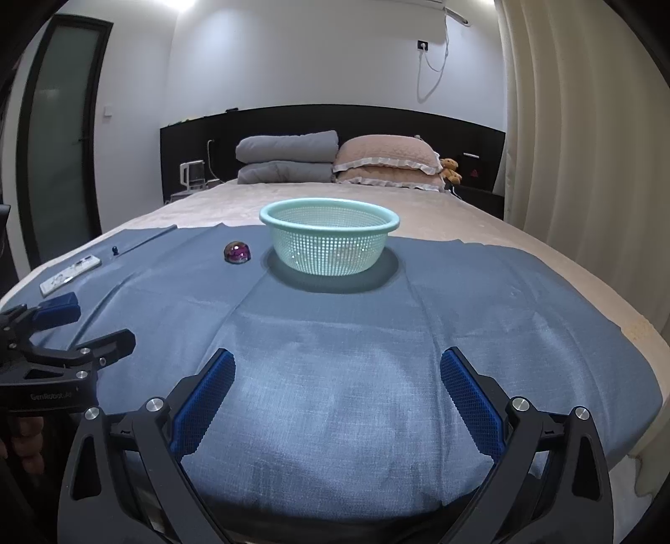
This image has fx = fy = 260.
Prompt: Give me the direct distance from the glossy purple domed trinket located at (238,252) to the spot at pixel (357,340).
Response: 0.244m.

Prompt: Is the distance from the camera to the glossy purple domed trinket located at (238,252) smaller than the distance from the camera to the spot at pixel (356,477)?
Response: No.

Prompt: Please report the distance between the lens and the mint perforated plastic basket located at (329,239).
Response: 0.302m.

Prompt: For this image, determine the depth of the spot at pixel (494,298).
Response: 0.301m.

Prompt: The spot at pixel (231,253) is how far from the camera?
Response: 0.375m.

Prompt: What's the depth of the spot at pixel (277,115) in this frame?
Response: 1.631m.

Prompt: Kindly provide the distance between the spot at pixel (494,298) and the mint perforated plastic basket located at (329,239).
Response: 0.234m.

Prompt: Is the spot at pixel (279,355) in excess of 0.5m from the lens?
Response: No.

